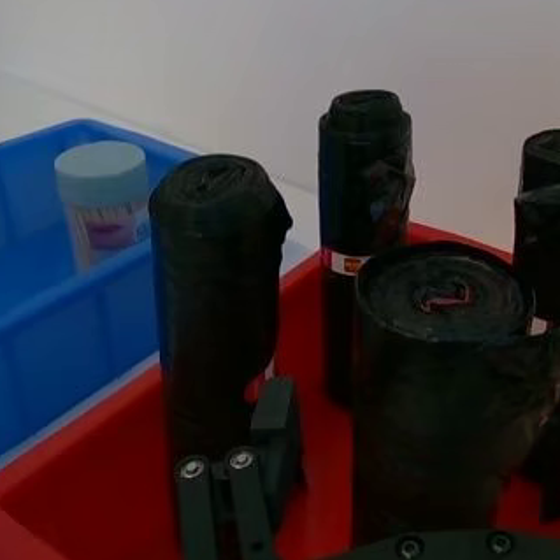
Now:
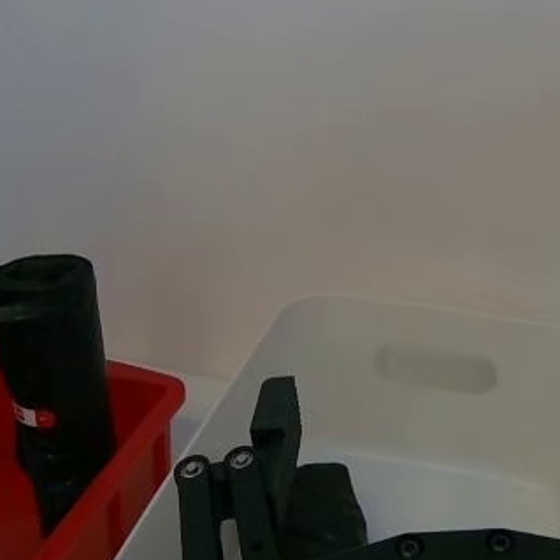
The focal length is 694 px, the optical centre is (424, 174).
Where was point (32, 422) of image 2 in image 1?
[541, 333]
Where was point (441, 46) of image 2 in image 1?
out of view
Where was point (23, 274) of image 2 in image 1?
out of view
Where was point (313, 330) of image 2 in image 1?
out of view
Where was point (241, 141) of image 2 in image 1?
out of view
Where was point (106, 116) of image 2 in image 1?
out of view
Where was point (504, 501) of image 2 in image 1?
out of view
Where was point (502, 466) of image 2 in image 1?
out of view
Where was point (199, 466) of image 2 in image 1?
on the gripper
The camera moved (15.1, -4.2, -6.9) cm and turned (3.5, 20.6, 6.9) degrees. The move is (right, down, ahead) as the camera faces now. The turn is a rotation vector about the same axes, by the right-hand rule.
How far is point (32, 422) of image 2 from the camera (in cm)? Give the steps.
In image 1: (541, 333)
Lens distortion: small
Corrected for the turn = (541, 333) rotated by (-3.5, -20.6, -6.9) degrees = (311, 378)
Parallax in x = 311 − 32 = 279 px
Pixels from centre = 311 − 424 = -113 px
Depth = (focal length × move right − pixels from centre × move ahead) / parallax = (694 × 15.1 − (-113) × (-6.9)) / 279 = (10479.4 − 779.7) / 279 = 9699.7 / 279 = 34.8 cm
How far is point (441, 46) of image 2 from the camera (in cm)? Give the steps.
In image 1: out of view, so can't triangulate
Estimated depth ≈ 41.5 cm
